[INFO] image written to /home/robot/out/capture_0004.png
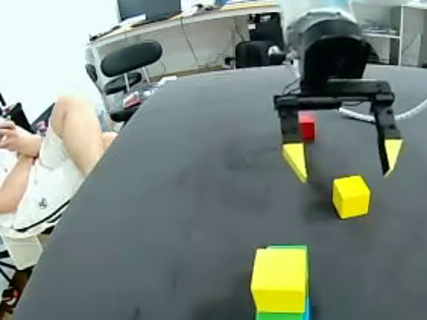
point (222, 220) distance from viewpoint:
14 inches
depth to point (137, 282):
12 inches
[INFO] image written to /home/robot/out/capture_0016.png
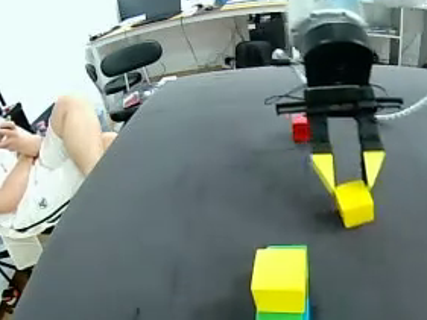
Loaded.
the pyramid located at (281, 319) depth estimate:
7 inches
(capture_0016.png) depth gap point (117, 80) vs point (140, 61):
32 inches
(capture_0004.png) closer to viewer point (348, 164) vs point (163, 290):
Point (163, 290)
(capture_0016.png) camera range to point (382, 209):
12 inches
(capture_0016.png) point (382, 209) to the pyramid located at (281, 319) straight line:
8 inches
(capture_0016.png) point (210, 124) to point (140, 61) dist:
47 inches
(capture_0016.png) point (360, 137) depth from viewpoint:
12 inches
